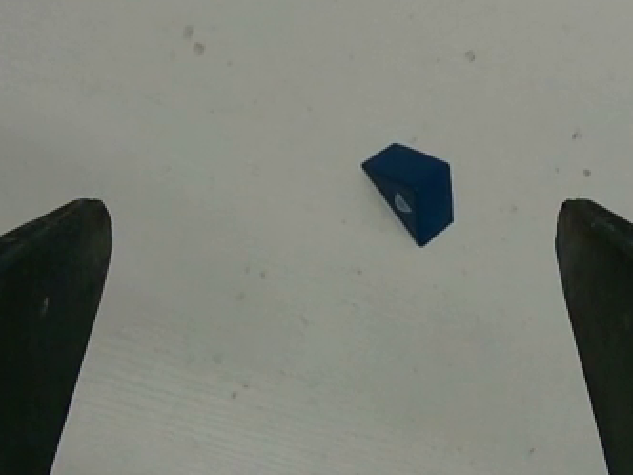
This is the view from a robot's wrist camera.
### How far is the blue wooden block displaced sideways from the gripper fingers?
right by 34 mm

### What's the approach-axis offset to the blue wooden block from the fingertips?
~164 mm

